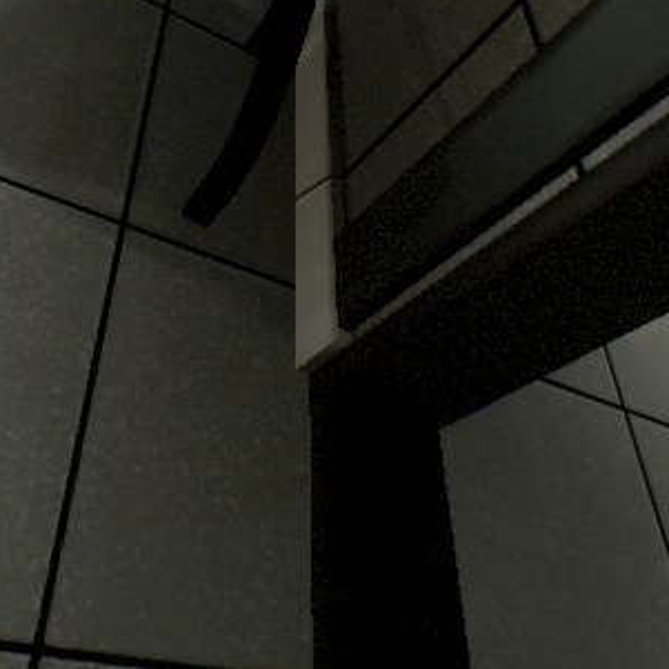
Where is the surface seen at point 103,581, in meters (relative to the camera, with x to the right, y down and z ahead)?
(-0.23, 0.24, 0.73)

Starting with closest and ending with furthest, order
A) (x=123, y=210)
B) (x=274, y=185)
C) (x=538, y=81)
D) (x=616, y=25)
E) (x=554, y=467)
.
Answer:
1. (x=616, y=25)
2. (x=538, y=81)
3. (x=123, y=210)
4. (x=274, y=185)
5. (x=554, y=467)

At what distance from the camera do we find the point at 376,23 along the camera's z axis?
1.13 metres

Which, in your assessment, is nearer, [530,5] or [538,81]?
[538,81]

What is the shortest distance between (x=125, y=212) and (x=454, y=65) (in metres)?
0.48

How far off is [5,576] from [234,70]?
2.93 feet

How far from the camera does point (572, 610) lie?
1.11 m

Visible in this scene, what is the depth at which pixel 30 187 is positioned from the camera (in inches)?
33.8

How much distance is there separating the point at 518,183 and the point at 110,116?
608mm

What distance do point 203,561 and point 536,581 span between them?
52cm

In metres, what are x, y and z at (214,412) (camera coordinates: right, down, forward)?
(-0.15, 0.09, 0.89)

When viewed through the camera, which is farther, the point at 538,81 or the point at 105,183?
the point at 105,183

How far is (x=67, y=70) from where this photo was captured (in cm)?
98

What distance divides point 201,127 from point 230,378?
17.0 inches

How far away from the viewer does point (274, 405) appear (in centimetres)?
95

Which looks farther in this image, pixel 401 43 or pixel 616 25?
pixel 401 43

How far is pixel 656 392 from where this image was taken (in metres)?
1.53

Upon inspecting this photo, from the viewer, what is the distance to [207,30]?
1.22m

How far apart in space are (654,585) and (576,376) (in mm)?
348

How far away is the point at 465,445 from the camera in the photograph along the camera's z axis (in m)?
1.13

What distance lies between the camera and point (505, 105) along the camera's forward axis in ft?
2.51

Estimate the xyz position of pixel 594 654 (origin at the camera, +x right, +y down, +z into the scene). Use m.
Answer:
(0.34, 0.42, 1.09)

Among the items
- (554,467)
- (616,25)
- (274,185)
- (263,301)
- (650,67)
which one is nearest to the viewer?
(650,67)
